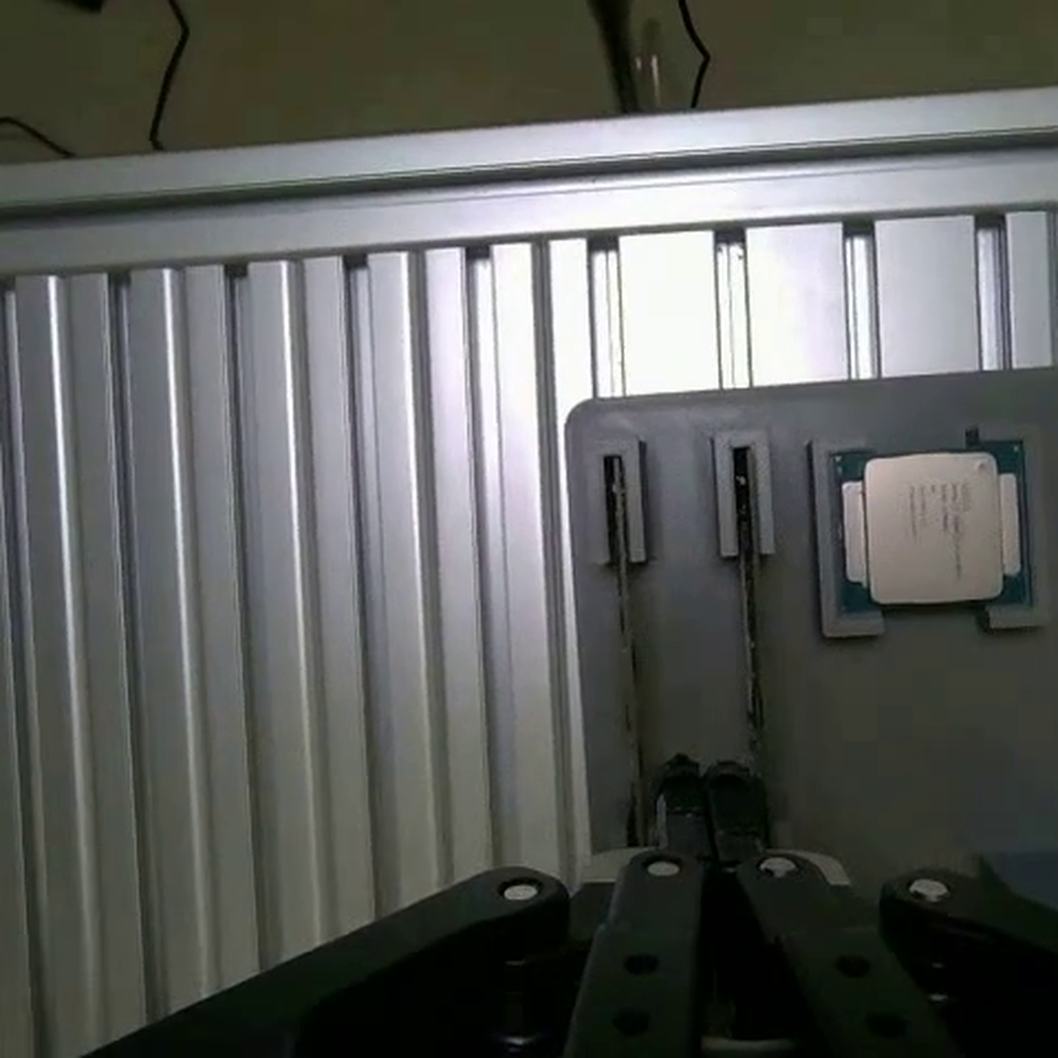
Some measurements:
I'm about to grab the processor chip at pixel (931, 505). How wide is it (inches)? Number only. 1.5
